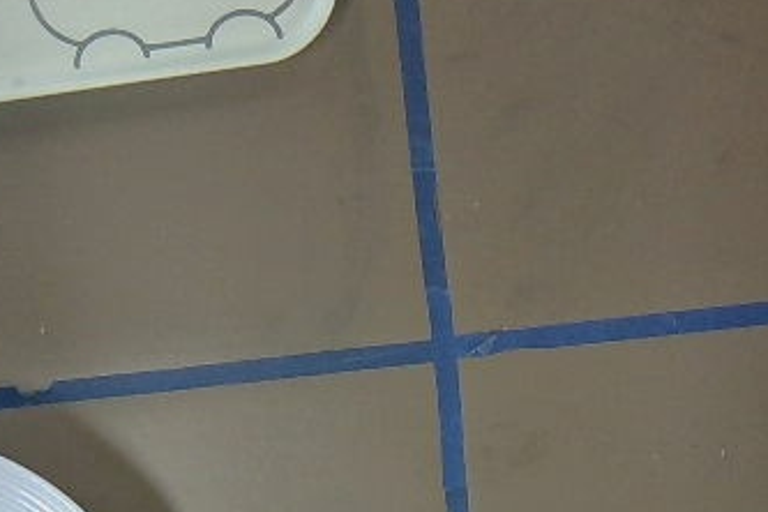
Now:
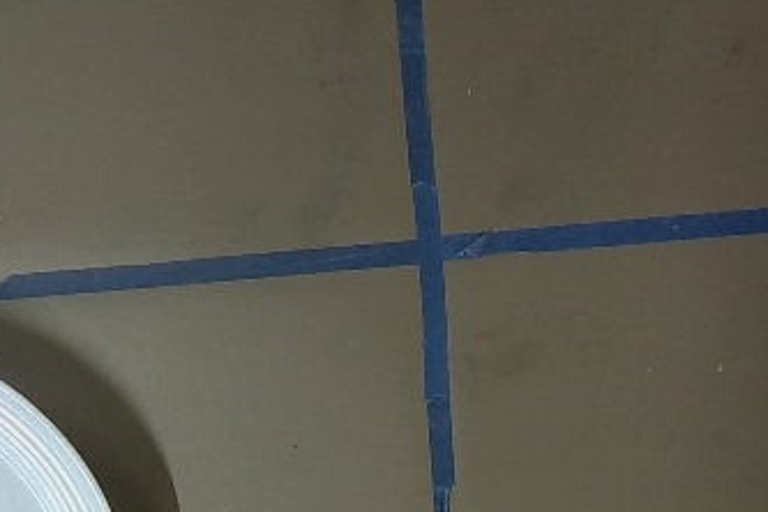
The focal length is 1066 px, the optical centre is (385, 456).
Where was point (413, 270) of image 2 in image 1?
[429, 368]
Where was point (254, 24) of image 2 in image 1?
[278, 148]
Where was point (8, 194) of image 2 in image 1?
[51, 307]
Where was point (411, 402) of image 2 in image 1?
[430, 491]
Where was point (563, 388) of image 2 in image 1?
[574, 475]
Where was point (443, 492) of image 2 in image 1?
out of view
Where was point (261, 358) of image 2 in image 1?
[288, 453]
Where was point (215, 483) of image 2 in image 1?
out of view
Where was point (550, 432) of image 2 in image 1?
out of view
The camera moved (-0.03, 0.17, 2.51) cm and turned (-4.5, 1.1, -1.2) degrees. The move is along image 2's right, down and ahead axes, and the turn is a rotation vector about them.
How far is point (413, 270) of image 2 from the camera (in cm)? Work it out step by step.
Match in image 1: (429, 368)
Lens distortion: small
Without the rotation = (429, 368) rotated by (4.5, -1.1, 1.2) degrees = (412, 284)
Shift in y = 284 - 270 = 14 px
Pixels from centre = 284 - 456 = -172 px
Depth = (focal length · move down - pixels from centre · move ahead) / shift = (1066 · 0.17 - (-172) · 2.51) / 14 = (181.22 - (-431.72)) / 14 = 612.94 / 14 = 43.8 cm
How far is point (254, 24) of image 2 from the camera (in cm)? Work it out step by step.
Match in image 1: (278, 148)
Lens distortion: small
Without the rotation = (278, 148) rotated by (4.5, -1.1, 1.2) degrees = (262, 52)
Shift in y = 52 - 24 = 28 px
Pixels from centre = 52 - 456 = -404 px
Depth = (focal length · move down - pixels from centre · move ahead) / shift = (1066 · 0.17 - (-404) · 2.51) / 28 = (181.22 - (-1014.04)) / 28 = 1195.26 / 28 = 42.7 cm
